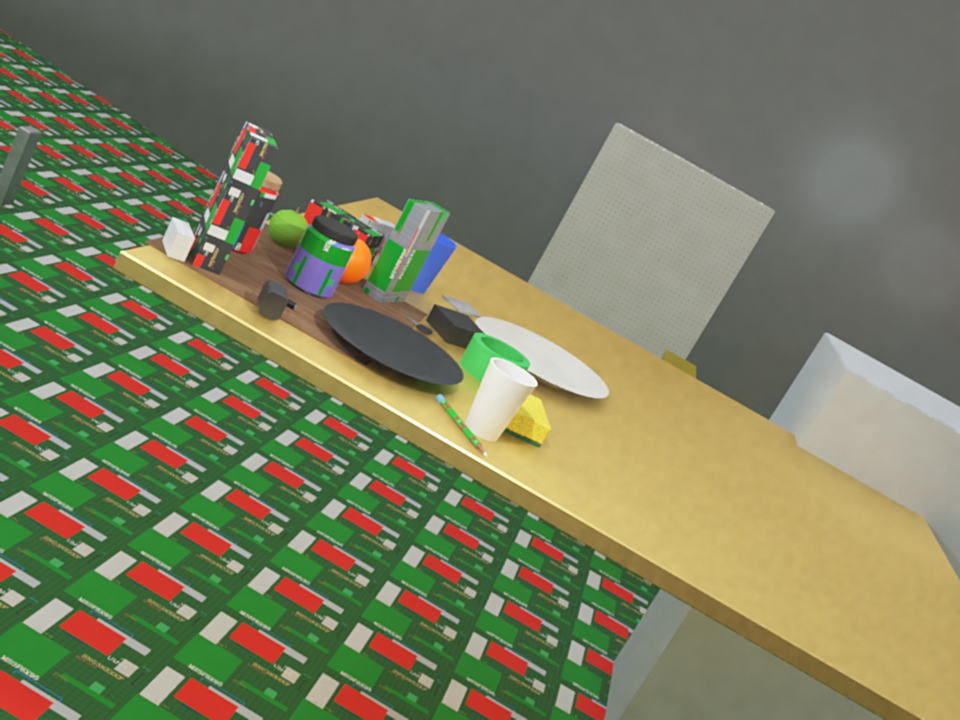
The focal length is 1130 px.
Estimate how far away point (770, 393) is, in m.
4.667
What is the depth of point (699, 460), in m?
1.938
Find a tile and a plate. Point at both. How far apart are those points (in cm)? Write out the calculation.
Tile: pixel (462, 306), depth ≈ 206.5 cm
Plate: pixel (546, 359), depth ≈ 202.3 cm
Gap across the image ≈ 18.0 cm
Depth gap = 206.5 − 202.3 = 4.2 cm
Total distance = √(gap across the image² + depth gap²) = √(18.0² + 4.2²) = 18.5 cm
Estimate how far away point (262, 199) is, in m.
1.659
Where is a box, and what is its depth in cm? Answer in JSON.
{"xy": [452, 326], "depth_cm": 181.3}
